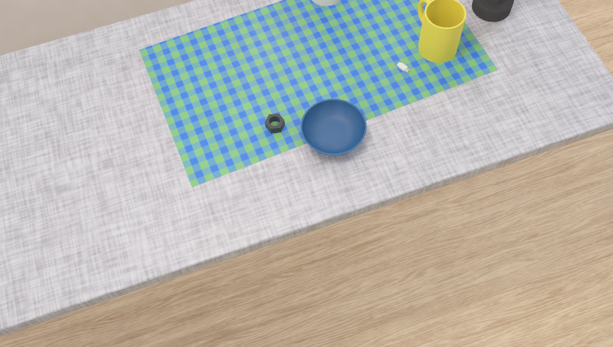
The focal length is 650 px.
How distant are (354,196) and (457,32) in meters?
0.368

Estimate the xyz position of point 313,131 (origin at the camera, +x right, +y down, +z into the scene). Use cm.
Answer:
(1.3, -7.7, 121.1)

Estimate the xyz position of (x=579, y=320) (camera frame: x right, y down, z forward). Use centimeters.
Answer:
(72.9, 39.3, 174.3)

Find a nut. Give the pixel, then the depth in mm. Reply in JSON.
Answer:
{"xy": [275, 118], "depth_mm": 1225}

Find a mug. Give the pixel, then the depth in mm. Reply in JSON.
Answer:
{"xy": [436, 37], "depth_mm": 1221}

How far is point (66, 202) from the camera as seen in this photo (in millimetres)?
1167

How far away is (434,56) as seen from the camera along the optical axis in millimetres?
1270

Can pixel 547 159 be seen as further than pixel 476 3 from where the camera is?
Yes

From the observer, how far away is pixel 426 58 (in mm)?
1286

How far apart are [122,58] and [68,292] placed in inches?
19.18

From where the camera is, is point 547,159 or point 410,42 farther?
point 547,159

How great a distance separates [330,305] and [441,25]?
84.1 centimetres

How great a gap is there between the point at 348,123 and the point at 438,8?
0.286m

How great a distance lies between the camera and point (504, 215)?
189.1cm

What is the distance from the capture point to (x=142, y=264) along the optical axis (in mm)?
1107

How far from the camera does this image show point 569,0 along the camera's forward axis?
225.9cm

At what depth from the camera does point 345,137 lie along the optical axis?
1206 millimetres

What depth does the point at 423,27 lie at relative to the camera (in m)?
1.234

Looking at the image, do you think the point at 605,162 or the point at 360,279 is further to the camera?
the point at 605,162

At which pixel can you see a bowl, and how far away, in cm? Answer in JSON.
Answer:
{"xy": [333, 126], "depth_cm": 121.8}
